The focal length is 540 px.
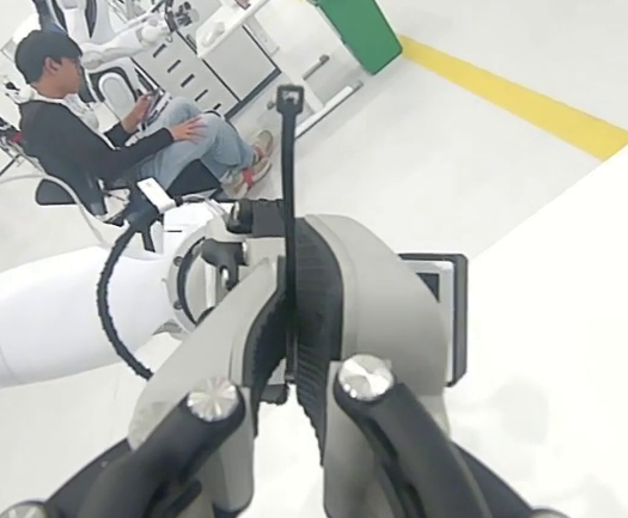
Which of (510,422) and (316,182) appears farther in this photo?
(316,182)

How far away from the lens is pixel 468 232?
1538 millimetres

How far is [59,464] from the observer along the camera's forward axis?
2171 millimetres

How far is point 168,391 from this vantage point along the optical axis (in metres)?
0.091

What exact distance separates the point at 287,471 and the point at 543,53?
183.9 centimetres

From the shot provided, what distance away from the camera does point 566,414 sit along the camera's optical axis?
35.1 cm

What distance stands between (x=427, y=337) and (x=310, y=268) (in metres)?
0.029

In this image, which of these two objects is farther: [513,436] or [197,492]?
[513,436]

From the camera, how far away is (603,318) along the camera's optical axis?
38.0cm

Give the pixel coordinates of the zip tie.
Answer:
[288, 187]

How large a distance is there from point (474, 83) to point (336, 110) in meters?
0.771

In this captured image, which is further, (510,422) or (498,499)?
(510,422)

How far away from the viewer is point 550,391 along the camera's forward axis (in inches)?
14.43

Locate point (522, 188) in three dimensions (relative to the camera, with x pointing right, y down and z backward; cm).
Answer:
(57.5, -19.8, -151.2)

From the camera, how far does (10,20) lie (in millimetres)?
5631

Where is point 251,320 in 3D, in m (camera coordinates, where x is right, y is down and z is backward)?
(-0.012, 0.012, -0.104)

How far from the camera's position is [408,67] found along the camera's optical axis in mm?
2427

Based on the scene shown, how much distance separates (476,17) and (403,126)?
26.15 inches
